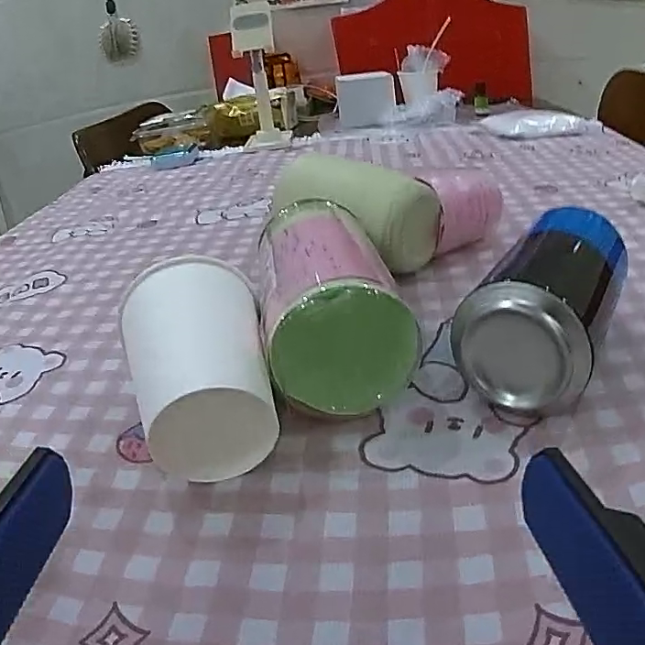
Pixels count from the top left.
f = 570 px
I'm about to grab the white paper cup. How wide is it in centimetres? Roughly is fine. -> around 6cm
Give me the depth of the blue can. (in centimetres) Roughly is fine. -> around 20cm
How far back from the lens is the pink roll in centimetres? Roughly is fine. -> around 38cm
